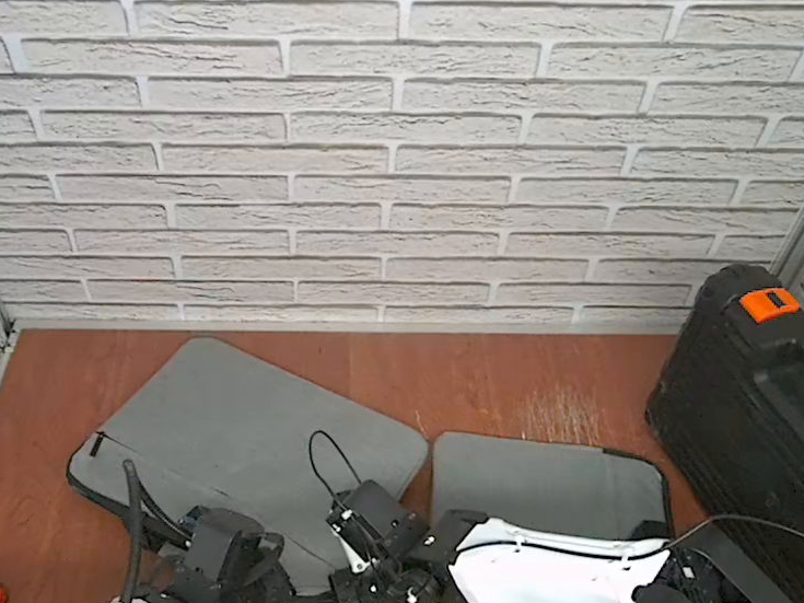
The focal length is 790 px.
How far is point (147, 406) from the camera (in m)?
1.11
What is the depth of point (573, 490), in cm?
101.1
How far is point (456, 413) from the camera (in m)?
1.14
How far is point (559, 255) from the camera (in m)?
1.18
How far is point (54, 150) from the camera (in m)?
1.04
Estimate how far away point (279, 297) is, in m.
1.24
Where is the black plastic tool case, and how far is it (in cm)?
(760, 420), 87.7 cm
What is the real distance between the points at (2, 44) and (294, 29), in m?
0.34
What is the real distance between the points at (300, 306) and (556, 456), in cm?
45.5
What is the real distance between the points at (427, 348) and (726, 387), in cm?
44.5
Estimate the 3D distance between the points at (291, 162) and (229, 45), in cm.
17.1
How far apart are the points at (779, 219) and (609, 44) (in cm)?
39.2
